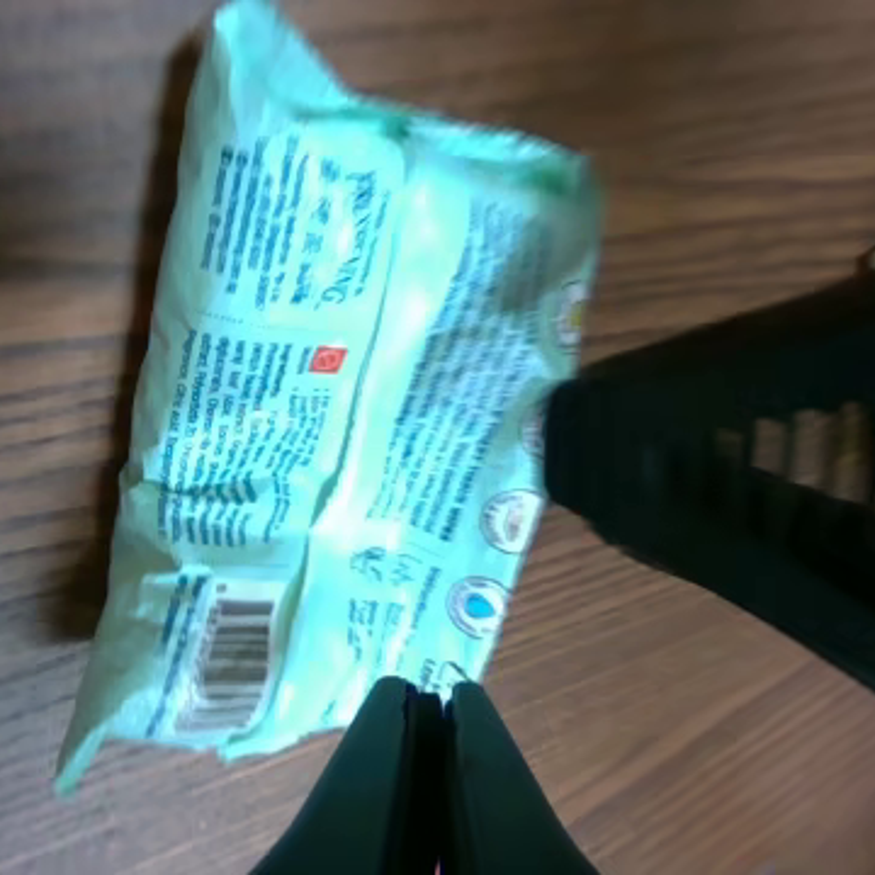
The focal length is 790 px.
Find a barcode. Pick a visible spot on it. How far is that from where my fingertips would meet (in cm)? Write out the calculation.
Where the fingertips would meet: at (420, 719), depth ≈ 9.5 cm
Barcode: at (234, 652), depth ≈ 12.9 cm
Forward = object depth − fingertip depth = 12.9 − 9.5 = 3.4 cm
Right of the fingertips ≈ -3.1 cm
Down from the fingertips ≈ 0.1 cm
Straight-line distance = √(forward² + right² + down²) = √(3.4² + (-3.1)² + 0.1²) = 4.6 cm
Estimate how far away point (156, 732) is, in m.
0.125
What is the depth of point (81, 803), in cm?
15.5
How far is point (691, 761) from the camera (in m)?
0.252
